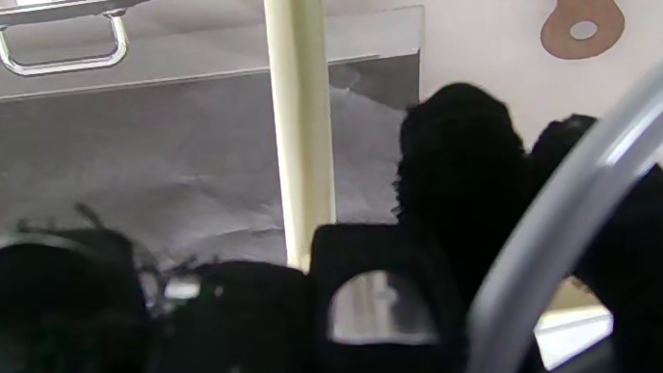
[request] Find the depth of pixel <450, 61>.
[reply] It's roughly 0.379 meters from the lens.
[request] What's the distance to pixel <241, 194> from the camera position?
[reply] I'd estimate 0.406 meters.
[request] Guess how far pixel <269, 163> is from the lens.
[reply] Close to 0.397 meters.
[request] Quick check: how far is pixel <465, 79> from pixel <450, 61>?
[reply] Straight line: 0.018 meters.
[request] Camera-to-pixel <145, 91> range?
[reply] 0.375 meters.
